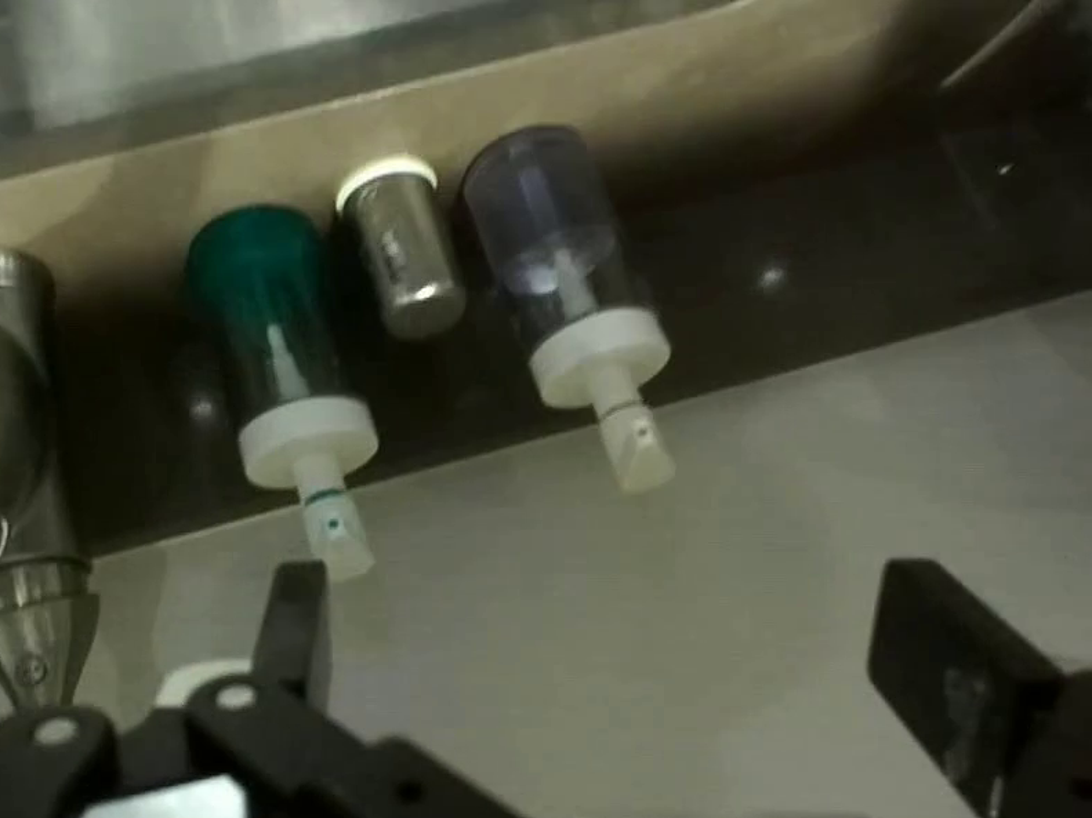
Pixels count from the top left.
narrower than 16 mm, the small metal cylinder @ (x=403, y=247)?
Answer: No
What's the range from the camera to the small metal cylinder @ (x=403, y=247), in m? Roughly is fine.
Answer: Depth: 0.44 m.
